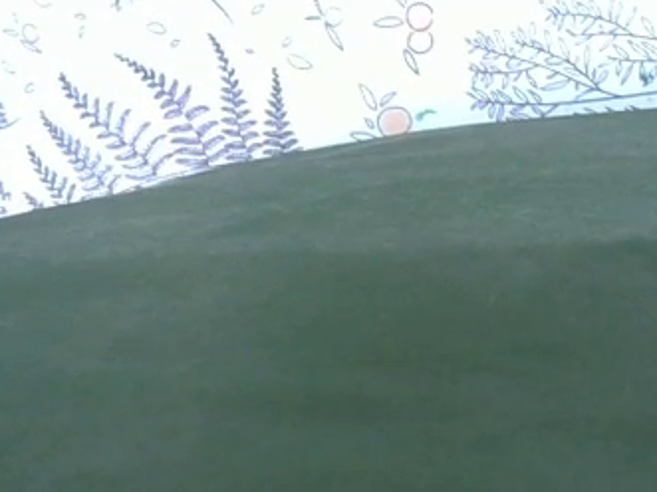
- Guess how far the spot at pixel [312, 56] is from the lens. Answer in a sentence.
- Looking through the camera, the spot at pixel [312, 56] is about 29.4 centimeters away.
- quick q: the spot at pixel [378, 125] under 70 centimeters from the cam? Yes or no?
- yes
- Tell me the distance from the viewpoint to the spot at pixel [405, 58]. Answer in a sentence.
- Relative to the camera, the spot at pixel [405, 58] sits at a depth of 28.0 centimeters.
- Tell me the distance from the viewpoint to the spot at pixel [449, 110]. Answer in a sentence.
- The z-distance from the camera to the spot at pixel [449, 110] is 27.8 centimeters.
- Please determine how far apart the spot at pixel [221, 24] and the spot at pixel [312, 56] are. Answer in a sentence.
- The 3D distance between the spot at pixel [221, 24] and the spot at pixel [312, 56] comes to 3.8 centimeters.
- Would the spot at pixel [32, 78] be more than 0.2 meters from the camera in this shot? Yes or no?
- yes
